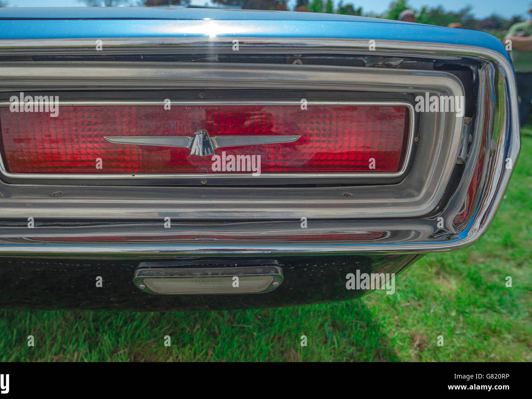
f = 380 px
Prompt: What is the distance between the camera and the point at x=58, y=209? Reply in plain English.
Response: The estimated depth of the point at x=58, y=209 from the camera is 45.2 cm.

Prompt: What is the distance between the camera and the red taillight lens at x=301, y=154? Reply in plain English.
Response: The estimated depth of the red taillight lens at x=301, y=154 from the camera is 48.7 cm.

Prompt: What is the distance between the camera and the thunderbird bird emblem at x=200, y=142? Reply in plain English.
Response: The estimated depth of the thunderbird bird emblem at x=200, y=142 from the camera is 46.5 cm.

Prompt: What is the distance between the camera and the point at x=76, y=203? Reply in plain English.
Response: The estimated depth of the point at x=76, y=203 from the camera is 46.3 cm.

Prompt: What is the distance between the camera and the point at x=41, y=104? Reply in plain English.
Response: The estimated depth of the point at x=41, y=104 from the camera is 44.4 cm.

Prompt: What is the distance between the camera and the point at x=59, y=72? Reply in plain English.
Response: The estimated depth of the point at x=59, y=72 from the camera is 40.8 cm.

